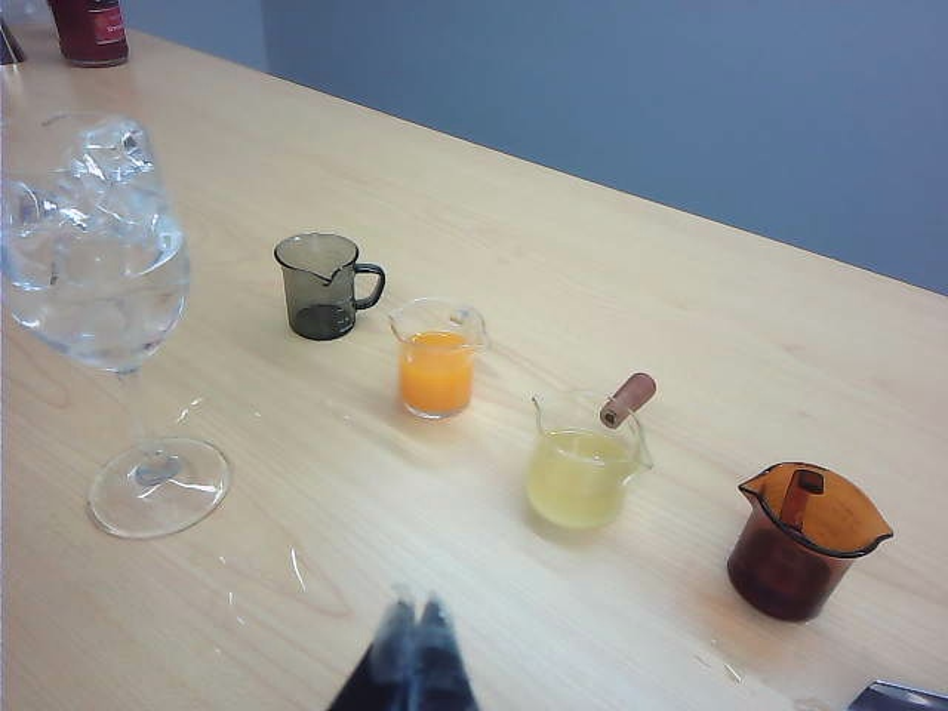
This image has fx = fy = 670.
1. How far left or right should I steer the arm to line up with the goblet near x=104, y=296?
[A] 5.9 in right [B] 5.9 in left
[B]
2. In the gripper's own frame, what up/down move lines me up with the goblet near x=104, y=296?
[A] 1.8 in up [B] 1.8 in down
[B]
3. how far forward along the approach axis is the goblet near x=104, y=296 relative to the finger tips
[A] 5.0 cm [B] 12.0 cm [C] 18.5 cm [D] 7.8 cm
[C]
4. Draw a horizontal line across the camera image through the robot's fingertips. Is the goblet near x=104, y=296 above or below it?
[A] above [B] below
[A]
